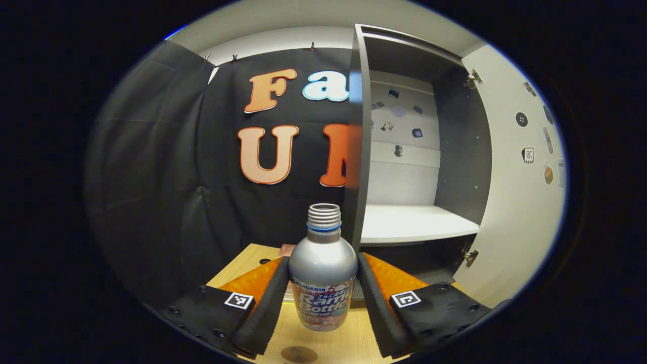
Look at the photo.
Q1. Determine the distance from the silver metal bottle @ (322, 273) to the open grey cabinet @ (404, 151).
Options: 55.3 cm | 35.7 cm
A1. 55.3 cm

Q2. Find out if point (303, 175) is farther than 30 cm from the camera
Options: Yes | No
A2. Yes

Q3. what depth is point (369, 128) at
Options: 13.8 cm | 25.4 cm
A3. 25.4 cm

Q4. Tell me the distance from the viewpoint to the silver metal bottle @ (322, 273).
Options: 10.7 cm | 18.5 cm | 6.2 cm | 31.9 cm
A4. 10.7 cm

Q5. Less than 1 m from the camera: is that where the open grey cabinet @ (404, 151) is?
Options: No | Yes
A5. Yes

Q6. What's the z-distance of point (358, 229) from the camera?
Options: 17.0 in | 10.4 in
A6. 10.4 in

